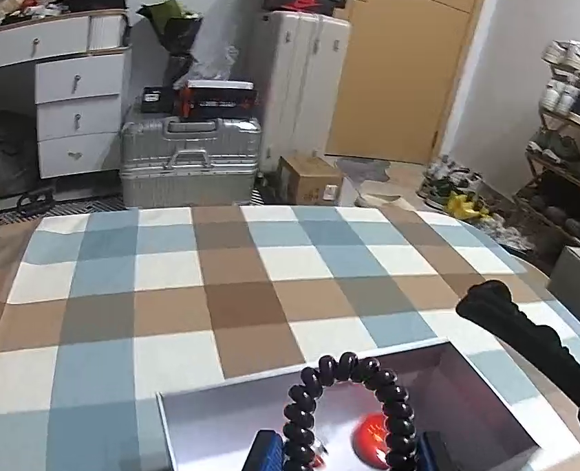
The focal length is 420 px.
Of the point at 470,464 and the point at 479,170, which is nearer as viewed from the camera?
the point at 470,464

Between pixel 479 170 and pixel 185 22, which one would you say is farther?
pixel 479 170

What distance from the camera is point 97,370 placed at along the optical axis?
0.890 feet

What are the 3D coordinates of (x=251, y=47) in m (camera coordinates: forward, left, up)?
(1.782, 0.193, 0.856)

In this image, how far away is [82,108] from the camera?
1409mm

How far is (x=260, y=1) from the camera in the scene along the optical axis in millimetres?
1801

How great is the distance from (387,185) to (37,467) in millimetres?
1967

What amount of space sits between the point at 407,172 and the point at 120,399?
223.2 cm

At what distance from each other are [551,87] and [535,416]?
5.115ft

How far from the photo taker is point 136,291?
35.9 cm

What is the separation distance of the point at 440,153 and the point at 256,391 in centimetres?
248.3

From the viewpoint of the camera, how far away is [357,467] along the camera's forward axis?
0.223 metres

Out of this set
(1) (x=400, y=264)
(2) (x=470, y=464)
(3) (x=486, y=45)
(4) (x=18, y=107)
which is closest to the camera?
(2) (x=470, y=464)

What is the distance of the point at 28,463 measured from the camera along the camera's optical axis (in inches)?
7.67

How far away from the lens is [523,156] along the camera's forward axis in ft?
6.187

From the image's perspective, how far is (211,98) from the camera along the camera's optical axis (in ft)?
4.376

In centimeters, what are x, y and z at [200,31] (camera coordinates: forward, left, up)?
(179.5, 43.3, 96.8)

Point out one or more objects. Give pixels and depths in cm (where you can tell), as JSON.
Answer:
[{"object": "grey box", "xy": [479, 392], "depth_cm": 22.1}, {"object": "black beaded bracelet", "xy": [347, 461]}]
